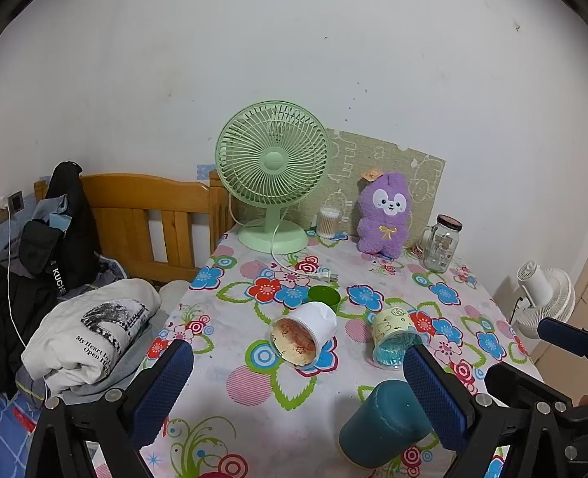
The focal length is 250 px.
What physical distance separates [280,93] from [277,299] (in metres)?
0.506

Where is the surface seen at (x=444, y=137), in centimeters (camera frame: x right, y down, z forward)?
(41.7, -29.9, 58.4)

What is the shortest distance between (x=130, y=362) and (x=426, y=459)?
528 millimetres

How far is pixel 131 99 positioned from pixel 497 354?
1133 millimetres

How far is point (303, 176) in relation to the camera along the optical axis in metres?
0.472

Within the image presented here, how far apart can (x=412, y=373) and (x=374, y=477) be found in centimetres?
20.1

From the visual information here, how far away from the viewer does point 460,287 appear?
0.540 m

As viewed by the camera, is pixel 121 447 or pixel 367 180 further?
pixel 367 180

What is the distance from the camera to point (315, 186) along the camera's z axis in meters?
0.508

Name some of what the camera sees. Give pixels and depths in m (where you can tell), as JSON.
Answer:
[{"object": "green desk fan", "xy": [272, 171], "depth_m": 0.450}, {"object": "glass jar", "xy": [441, 243]}, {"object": "white fan", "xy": [546, 297]}, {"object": "white cup", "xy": [305, 334]}, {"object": "small green cup", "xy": [324, 297]}, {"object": "cotton-swab jar", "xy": [328, 222], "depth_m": 0.667}]

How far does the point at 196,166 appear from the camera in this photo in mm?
668

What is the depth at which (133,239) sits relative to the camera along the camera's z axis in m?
0.741

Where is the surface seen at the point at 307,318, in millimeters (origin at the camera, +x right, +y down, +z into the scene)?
(16, 95, 295)

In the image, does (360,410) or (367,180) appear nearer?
(360,410)

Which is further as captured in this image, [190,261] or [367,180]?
[190,261]

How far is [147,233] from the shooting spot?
74.2 cm

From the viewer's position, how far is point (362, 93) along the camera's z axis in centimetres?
56.4

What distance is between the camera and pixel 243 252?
0.556 meters
